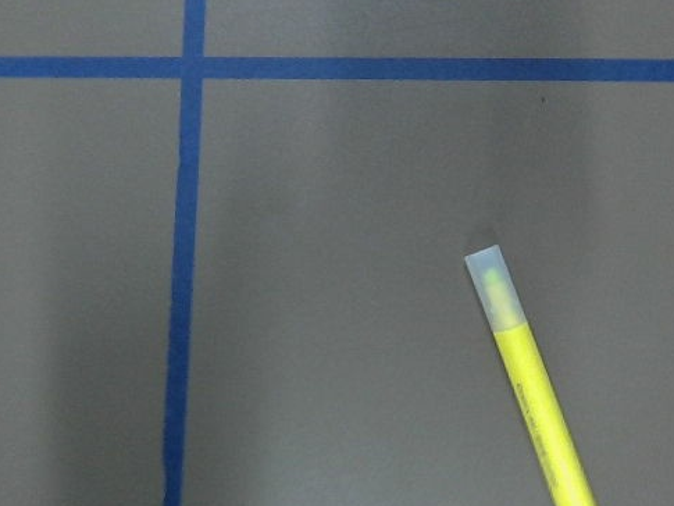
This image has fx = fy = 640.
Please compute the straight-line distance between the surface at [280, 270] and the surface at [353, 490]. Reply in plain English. The Euclidean distance from the surface at [280, 270] to the surface at [353, 490] measures 10.5 cm.
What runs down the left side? It is a strip of blue tape.
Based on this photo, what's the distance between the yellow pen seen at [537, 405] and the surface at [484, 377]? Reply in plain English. Going straight from the yellow pen seen at [537, 405] to the surface at [484, 377] covers 2.5 cm.
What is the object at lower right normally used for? Highlighting text
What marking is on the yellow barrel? Small dark printed text
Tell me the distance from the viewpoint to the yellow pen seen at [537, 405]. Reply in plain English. The image puts the yellow pen seen at [537, 405] at a depth of 28.1 cm.
